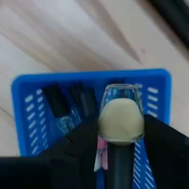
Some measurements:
Give the sideways, vertical and forward/back distances from the fingertips to the bottle at [119, 120]. Should be 0.002 m left, 0.008 m up and 0.013 m back.
